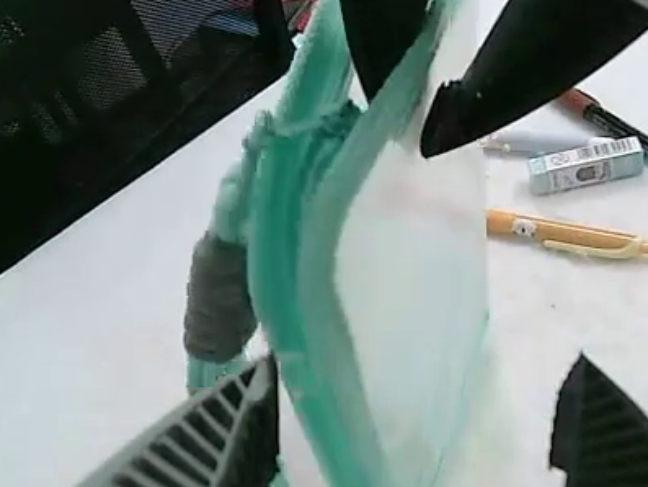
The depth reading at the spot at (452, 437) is 31.8 centimetres.
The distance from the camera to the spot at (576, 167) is 40.7 centimetres.
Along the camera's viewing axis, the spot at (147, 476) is 9.8 centimetres out.
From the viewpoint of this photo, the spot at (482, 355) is 34.9 centimetres away.
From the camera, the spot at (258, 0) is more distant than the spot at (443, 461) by 54.9 centimetres.
